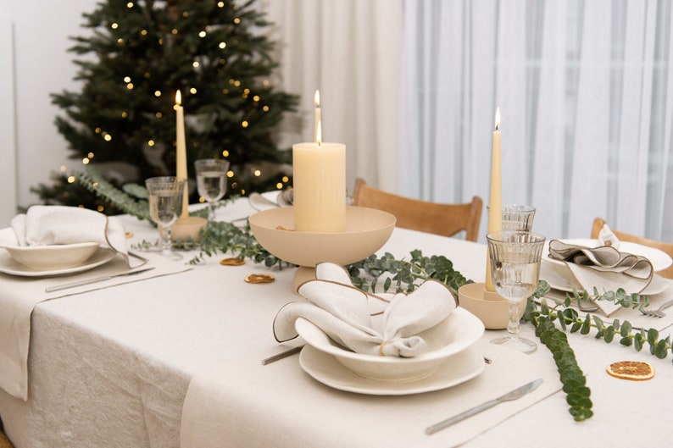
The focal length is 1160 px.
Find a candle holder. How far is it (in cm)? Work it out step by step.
Pixel: (322, 244)
Edges: (258, 240), (392, 232)
Size in pixels = √((392 - 258)² + (240 - 232)²) = 134 px
Real size ≈ 21.1 cm
Distance = focal length · real size / size in pixels = 1160 · 21.1 / 134 = 182.7 cm
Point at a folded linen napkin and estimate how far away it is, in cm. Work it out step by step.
Pixel: (366, 313)
Edges: (281, 308), (444, 318)
Size in pixels = √((444 - 281)² + (318 - 308)²) = 163 px
Real size ≈ 21.7 cm
Distance = focal length · real size / size in pixels = 1160 · 21.7 / 163 = 154.4 cm
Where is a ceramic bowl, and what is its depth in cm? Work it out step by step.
Pixel: (402, 367)
Edges: (310, 345), (483, 333)
Size in pixels = √((483 - 310)² + (345 - 333)²) = 173 px
Real size ≈ 21.9 cm
Distance = focal length · real size / size in pixels = 1160 · 21.9 / 173 = 146.8 cm
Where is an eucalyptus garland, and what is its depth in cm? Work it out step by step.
Pixel: (432, 270)
Edges: (76, 177), (665, 355)
Size in pixels = √((665 - 76)² + (355 - 177)²) = 615 px
Real size ≈ 98.1 cm
Distance = focal length · real size / size in pixels = 1160 · 98.1 / 615 = 185.0 cm
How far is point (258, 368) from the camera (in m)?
1.546
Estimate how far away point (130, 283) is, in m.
1.964
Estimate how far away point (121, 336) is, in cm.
168.9
